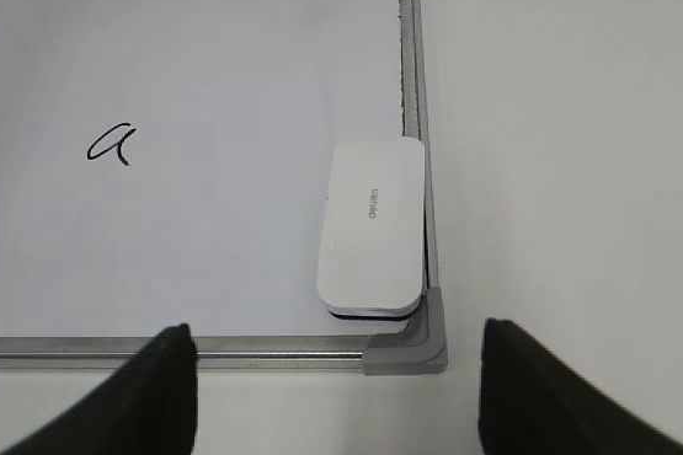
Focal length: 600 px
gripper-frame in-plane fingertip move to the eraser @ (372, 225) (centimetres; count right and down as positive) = [2.8, 7.8]
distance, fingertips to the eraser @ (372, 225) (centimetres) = 26.5
